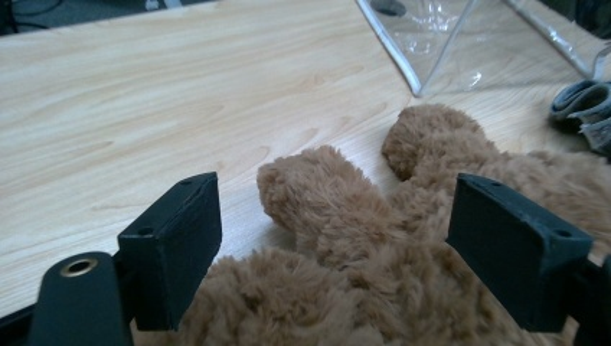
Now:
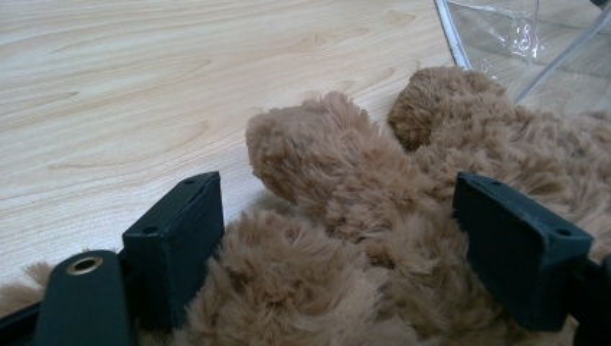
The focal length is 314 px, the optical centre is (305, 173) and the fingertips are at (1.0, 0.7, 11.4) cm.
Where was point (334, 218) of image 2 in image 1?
[323, 250]
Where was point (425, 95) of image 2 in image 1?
[411, 132]
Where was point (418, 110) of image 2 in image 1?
[405, 144]
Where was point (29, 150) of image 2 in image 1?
[76, 195]
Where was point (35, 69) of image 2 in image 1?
[77, 124]
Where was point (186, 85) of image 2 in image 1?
[203, 130]
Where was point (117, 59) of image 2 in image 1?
[144, 110]
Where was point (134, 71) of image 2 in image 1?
[159, 119]
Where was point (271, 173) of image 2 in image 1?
[277, 213]
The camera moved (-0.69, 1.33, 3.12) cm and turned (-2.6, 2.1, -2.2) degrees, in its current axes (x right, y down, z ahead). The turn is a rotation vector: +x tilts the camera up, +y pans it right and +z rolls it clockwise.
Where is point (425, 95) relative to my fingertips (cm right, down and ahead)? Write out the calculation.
In image 1: (411, 132)
Lens distortion: small
With the camera's turn undone = (411, 132) rotated by (2.6, -2.1, 2.2) degrees = (401, 122)
Parallax in y = 122 - 95 = 27 px
Pixels from centre = 122 - 173 = -51 px
Depth = (focal length * move down - pixels from centre * move ahead) / parallax = (314 * 1.33 - (-51) * 3.12) / 27 = (417.62 - (-159.12)) / 27 = 576.74 / 27 = 21.4 cm
Right of the camera = (x - centre x) * depth / focal length = (425 - 305) * 21.4 / 314 = 8.2 cm
Down from the camera = (y - centre y) * depth / focal length = (95 - 173) * 21.4 / 314 = -5.3 cm
Offset = (right, down, depth) - fingertips = (8.2, -5.3, 21.4) - (1.0, 0.7, 11.4) = (7.2, -6.0, 10.0) cm
Would the fingertips close on that exact spot? no
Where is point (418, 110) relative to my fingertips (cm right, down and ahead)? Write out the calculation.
In image 1: (405, 144)
Lens distortion: small
With the camera's turn undone = (405, 144) rotated by (2.6, -2.1, 2.2) degrees = (394, 134)
Parallax in x = 394 - 418 = -24 px
Pixels from centre = 394 - 305 = 89 px
Depth = (focal length * move right - pixels from centre * move ahead) / parallax = (314 * (-0.69) - 89 * 3.12) / (-24) = (-216.66 - 277.68) / (-24) = -494.34 / (-24) = 20.6 cm
Right of the camera = (x - centre x) * depth / focal length = (418 - 305) * 20.6 / 314 = 7.4 cm
Down from the camera = (y - centre y) * depth / focal length = (110 - 173) * 20.6 / 314 = -4.1 cm
Offset = (right, down, depth) - fingertips = (7.4, -4.1, 20.6) - (1.0, 0.7, 11.4) = (6.4, -4.8, 9.2) cm
Would the fingertips close on that exact spot? no
